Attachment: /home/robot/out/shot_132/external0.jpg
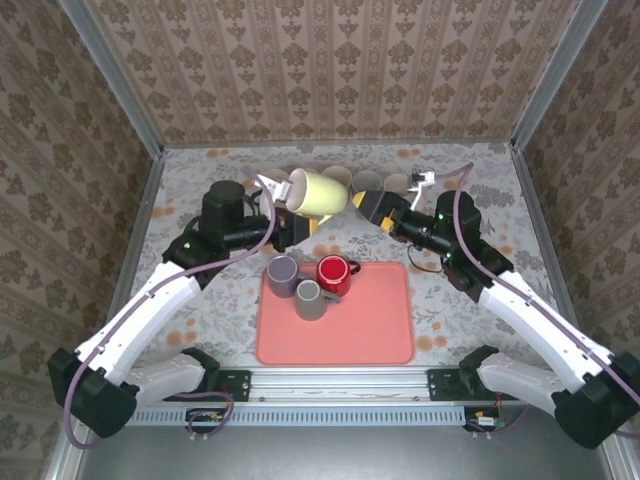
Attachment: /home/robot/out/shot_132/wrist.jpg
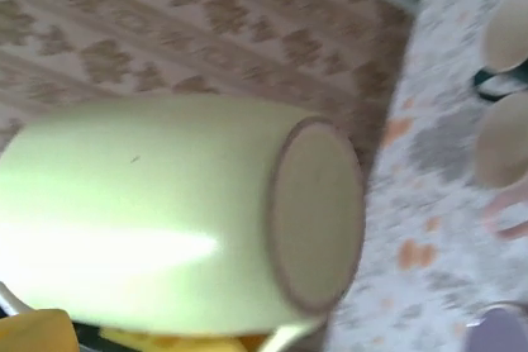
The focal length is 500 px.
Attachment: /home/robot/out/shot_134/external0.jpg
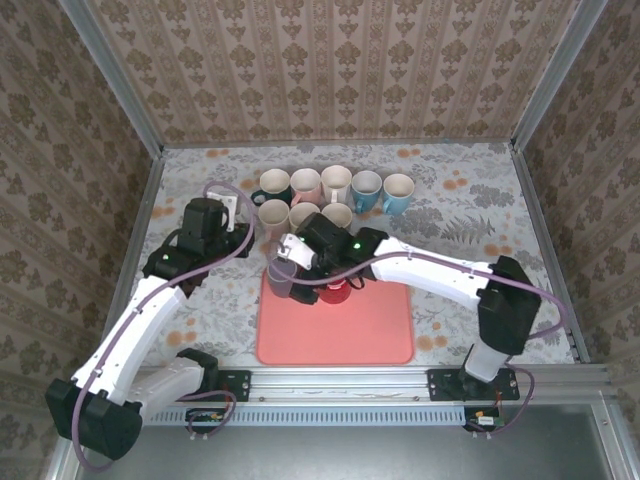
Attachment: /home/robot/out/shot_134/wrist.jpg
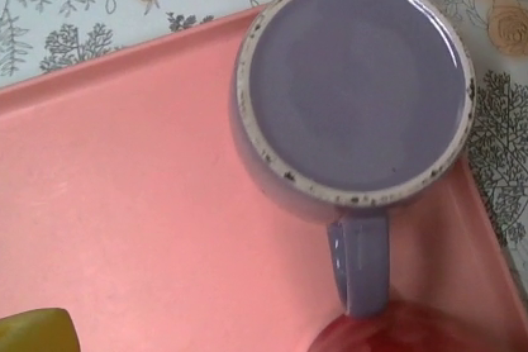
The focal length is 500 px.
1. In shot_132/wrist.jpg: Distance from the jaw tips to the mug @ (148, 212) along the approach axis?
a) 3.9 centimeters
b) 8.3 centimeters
a) 3.9 centimeters
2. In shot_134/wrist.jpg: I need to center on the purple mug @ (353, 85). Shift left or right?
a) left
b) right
b) right
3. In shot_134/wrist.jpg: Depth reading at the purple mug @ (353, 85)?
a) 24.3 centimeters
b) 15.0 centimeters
b) 15.0 centimeters
